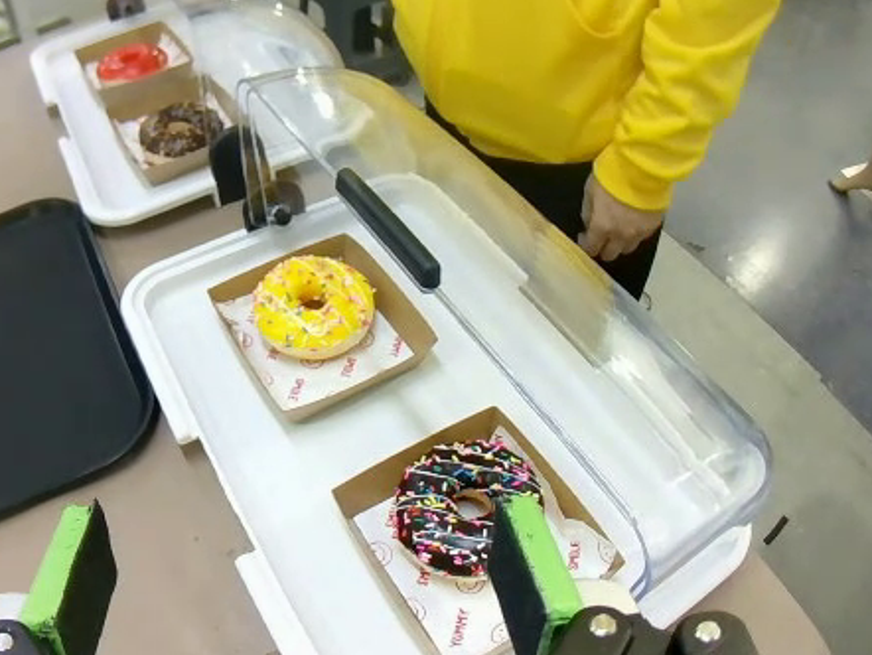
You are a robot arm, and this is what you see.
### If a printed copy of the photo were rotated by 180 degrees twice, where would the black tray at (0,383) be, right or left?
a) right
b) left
b) left

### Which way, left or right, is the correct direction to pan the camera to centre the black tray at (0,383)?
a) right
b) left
b) left

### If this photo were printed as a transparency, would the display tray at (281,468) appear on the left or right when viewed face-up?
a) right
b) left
b) left

